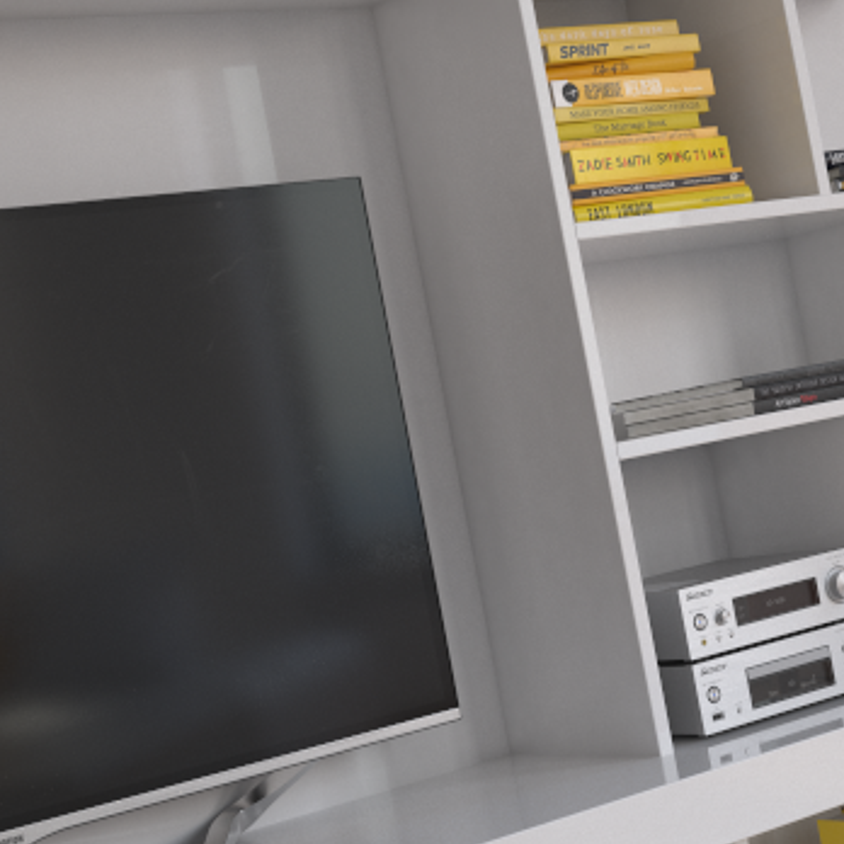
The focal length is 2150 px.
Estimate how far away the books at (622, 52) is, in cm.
267.5
